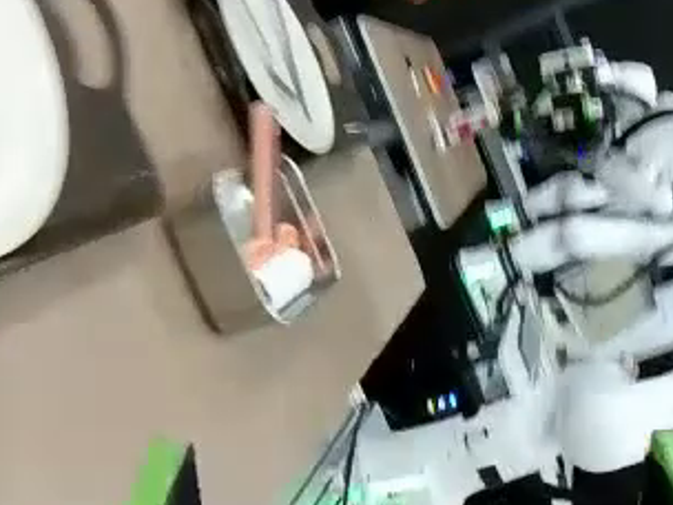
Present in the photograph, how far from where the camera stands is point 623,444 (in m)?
0.982

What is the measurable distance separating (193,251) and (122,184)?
72mm

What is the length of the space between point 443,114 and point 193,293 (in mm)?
2119

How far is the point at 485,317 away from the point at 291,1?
4.394 feet

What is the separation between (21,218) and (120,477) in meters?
0.159

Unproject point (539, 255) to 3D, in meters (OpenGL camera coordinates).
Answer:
(0.553, -0.010, -2.152)

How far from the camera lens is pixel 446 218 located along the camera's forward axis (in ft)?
7.051

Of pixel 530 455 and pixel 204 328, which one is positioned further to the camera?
pixel 530 455

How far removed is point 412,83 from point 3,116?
2052mm

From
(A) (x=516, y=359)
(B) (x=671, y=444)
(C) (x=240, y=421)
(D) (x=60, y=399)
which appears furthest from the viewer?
(A) (x=516, y=359)

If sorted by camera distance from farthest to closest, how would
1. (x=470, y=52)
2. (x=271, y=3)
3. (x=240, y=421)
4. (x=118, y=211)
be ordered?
(x=470, y=52), (x=271, y=3), (x=240, y=421), (x=118, y=211)

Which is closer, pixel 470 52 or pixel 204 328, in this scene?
pixel 204 328

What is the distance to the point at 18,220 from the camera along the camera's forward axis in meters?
0.415

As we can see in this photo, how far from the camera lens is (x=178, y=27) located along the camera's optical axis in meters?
0.736

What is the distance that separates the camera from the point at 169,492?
12.3 cm

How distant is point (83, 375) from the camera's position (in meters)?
0.454

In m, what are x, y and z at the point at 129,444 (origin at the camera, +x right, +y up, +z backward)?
(-0.126, -0.116, -0.468)

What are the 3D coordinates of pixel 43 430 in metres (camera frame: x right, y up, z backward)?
(-0.158, -0.095, -0.406)

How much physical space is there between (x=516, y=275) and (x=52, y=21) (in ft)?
5.859

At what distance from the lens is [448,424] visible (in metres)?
1.097

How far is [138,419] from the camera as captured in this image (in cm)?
48.4

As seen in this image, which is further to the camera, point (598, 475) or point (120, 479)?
point (598, 475)

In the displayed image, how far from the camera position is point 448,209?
2.206 metres
